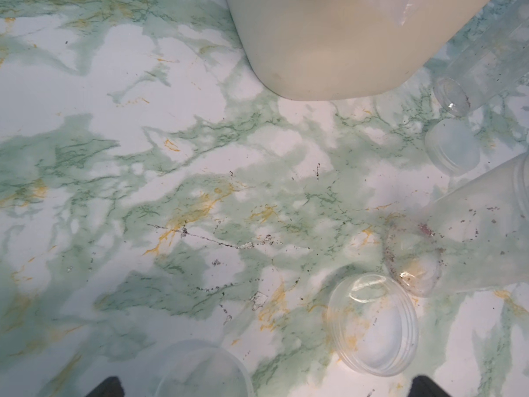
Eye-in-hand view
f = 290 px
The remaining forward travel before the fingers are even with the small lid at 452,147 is 23.6 centimetres.
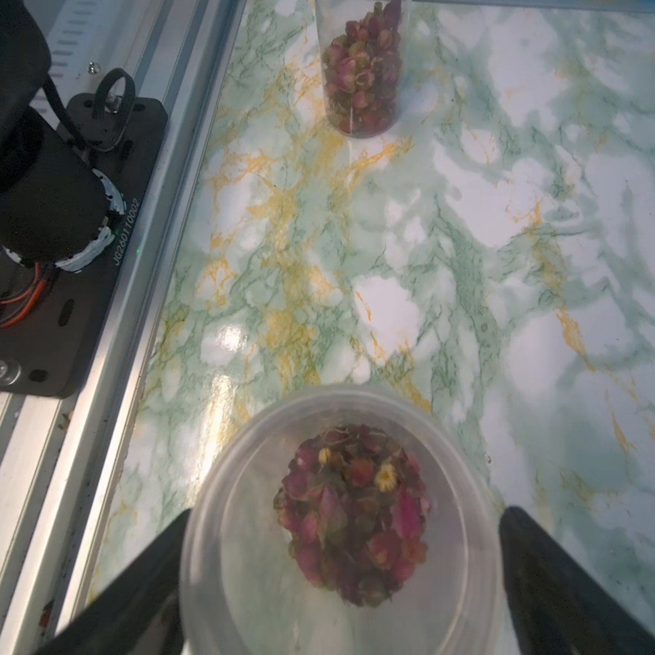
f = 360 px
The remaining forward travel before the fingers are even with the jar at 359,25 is 19.1 centimetres.
